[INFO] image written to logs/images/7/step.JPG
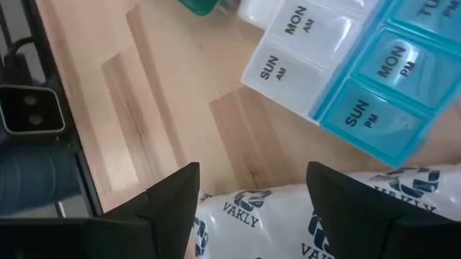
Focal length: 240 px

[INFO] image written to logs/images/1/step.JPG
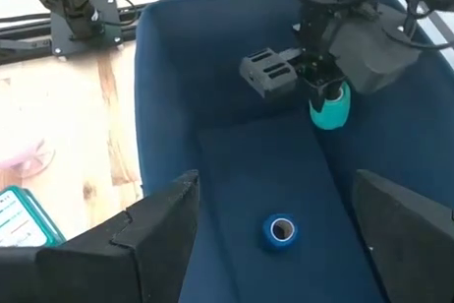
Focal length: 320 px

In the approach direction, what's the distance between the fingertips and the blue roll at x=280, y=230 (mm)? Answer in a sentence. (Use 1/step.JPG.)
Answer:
The blue roll at x=280, y=230 lies ahead of the gripper tips, along the gripper axis, by 263 millimetres.
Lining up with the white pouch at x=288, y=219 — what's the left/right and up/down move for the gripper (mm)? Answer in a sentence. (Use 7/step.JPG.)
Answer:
For the TCP to aim directly at the white pouch at x=288, y=219, the required in-plane correction is 20 millimetres right and 31 millimetres down.
